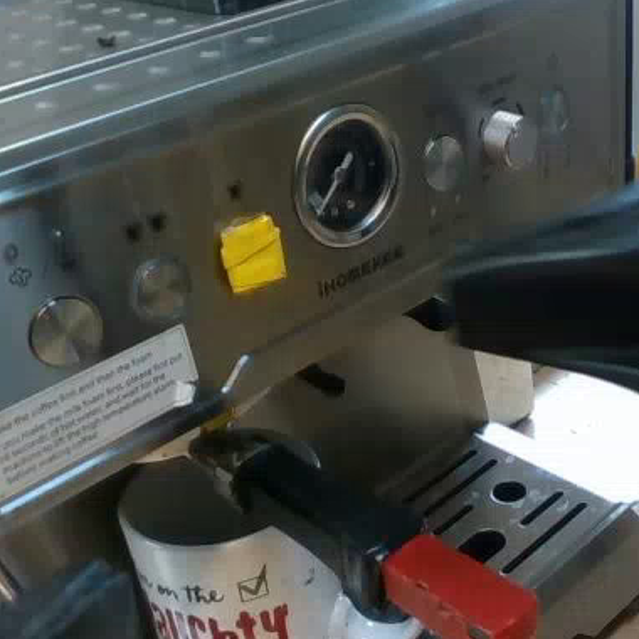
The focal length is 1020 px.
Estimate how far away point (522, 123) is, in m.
0.377
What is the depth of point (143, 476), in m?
0.416
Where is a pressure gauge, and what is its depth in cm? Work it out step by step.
Location: (348, 153)
Endpoints: (347, 106), (347, 246)
Size in pixels = 246 - 106 = 140 px
Real size ≈ 4.5 cm
Depth = focal length * real size / size in pixels = 1020 * 4.5 / 140 = 32.8 cm
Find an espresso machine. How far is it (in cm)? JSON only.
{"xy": [128, 128], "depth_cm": 26.8}
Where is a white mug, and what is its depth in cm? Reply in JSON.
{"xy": [256, 621], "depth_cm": 41.0}
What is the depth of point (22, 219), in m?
0.253
